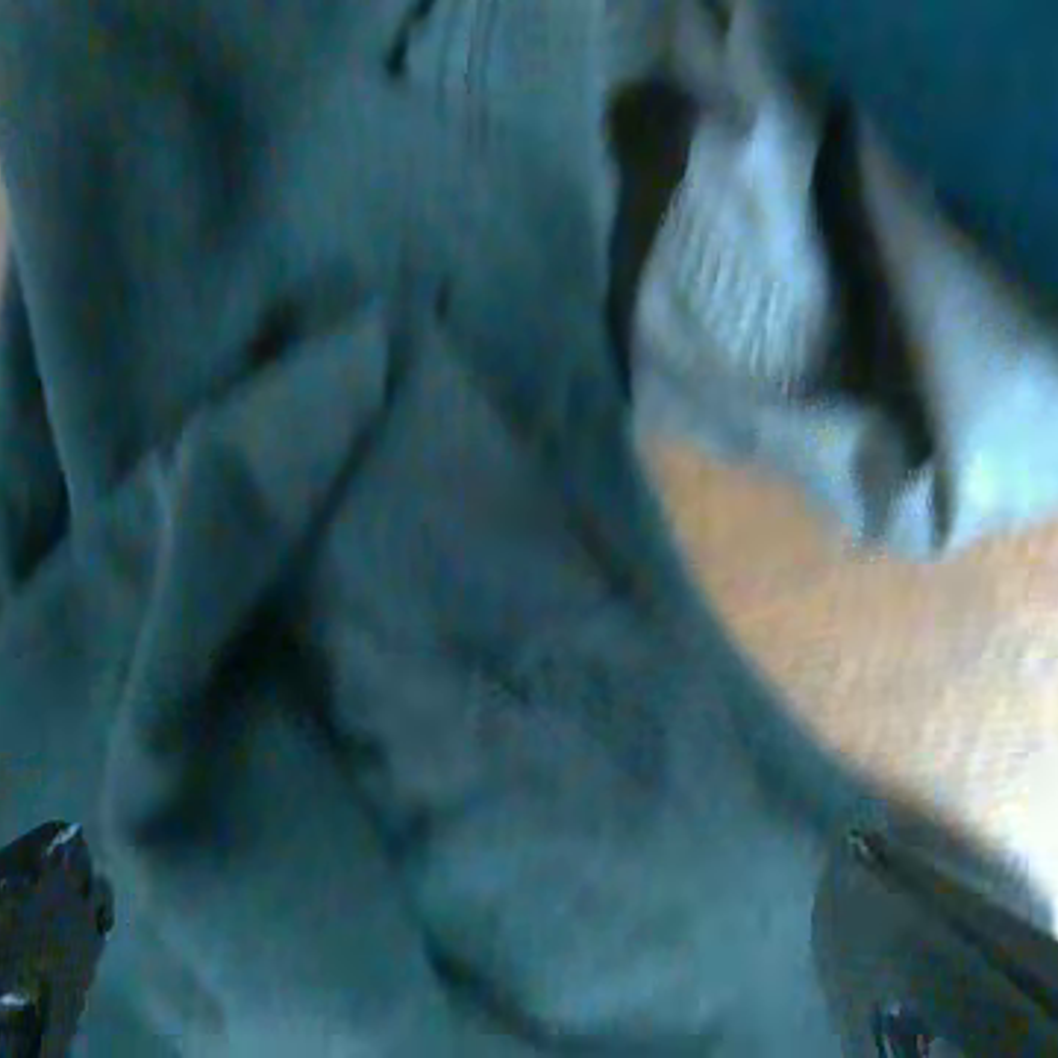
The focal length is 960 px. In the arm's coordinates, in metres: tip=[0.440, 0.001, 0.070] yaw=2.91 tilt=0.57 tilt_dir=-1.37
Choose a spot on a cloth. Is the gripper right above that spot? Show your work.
Cloth: pixel (448, 877)
Spot straight below the gripper: (571, 757)
Gap right in the picture ≈ -0.017 m
Gap up in the picture ≈ -0.017 m
Picture right, in the arm's axes = (cos(yaw), sin(yaw)) = (cos(2.91), sin(2.91)) = (-0.973, 0.230)
Picture up, in the arm's axes = (-sin(yaw), cos(yaw)) = (-0.230, -0.973)
Move = gap right × picture right + gap up × picture up = -0.017 × (-0.973, 0.230) + (-0.017) × (-0.230, -0.973) = (0.020, 0.013) m
New position = tip + move = (0.440, 0.001) + (0.020, 0.013) = (0.460, 0.014) m
Length of the move = √(0.020² + 0.013²) = 0.024 m
Lined up (within 0.02 m)? 0.024 ≥ 0.02, so no
